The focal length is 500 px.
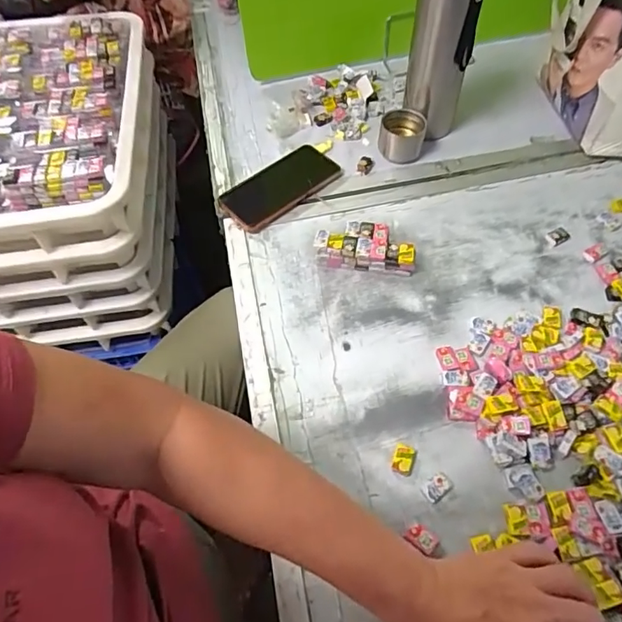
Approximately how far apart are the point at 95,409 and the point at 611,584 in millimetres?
423

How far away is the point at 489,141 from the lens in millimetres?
707

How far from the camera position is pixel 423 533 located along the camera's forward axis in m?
0.449

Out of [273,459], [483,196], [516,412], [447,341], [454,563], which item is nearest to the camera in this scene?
[273,459]

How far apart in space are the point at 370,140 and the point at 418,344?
32.9 cm

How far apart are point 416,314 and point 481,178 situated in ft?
0.796

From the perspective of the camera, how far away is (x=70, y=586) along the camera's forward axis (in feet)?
0.793

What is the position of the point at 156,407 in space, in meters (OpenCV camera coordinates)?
(-0.100, 0.062, 0.329)

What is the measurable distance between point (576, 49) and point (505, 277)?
1.025ft

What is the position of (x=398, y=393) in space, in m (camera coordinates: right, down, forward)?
(0.090, 0.083, 0.523)

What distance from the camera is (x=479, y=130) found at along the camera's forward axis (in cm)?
71.9

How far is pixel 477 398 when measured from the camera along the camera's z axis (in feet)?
1.644

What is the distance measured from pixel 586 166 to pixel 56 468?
715 mm

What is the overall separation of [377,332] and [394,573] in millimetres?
256

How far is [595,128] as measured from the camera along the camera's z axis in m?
0.648

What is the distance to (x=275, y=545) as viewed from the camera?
0.361 metres

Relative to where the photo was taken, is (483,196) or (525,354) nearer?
(525,354)

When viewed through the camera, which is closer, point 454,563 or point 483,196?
point 454,563

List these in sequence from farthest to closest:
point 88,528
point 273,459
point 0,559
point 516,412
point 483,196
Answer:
point 483,196 > point 516,412 > point 273,459 > point 88,528 > point 0,559

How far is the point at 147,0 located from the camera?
1000 mm

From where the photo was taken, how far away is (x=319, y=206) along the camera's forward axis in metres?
0.663

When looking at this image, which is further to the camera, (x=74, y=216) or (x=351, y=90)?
(x=351, y=90)

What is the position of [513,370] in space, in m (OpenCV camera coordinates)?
(0.204, 0.059, 0.511)
